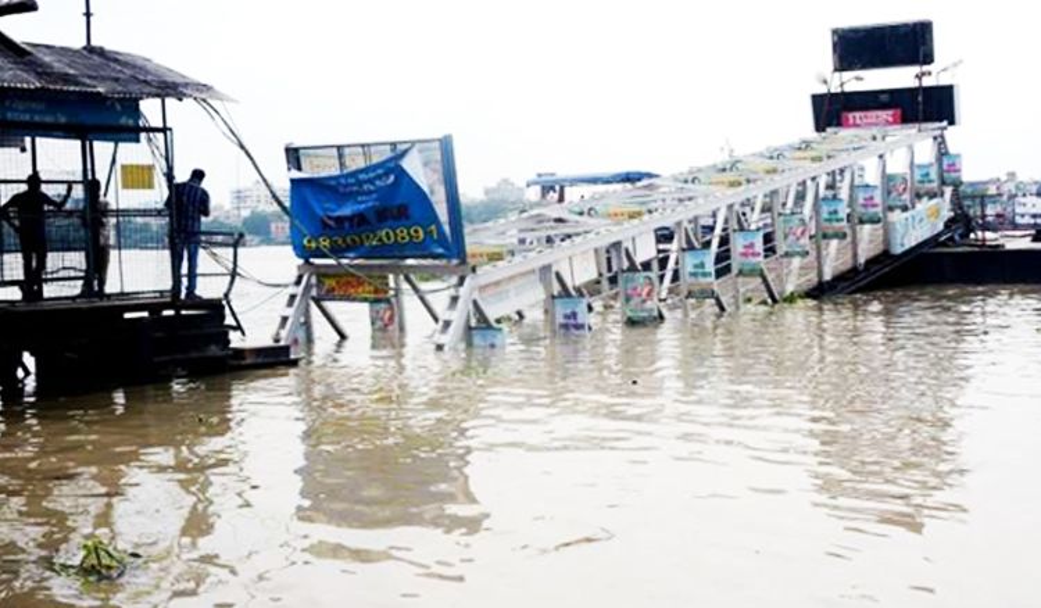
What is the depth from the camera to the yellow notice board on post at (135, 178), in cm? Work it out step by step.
Edges: (119, 176), (155, 176)
True size parallel to the image plane ≈ 38.3 cm
Size in pixels = 155 - 119 = 36 px
Focal length ≈ 1250 px
Depth = focal length × true size / size in pixels = 1250 × 38.3 / 36 = 1329.9 cm
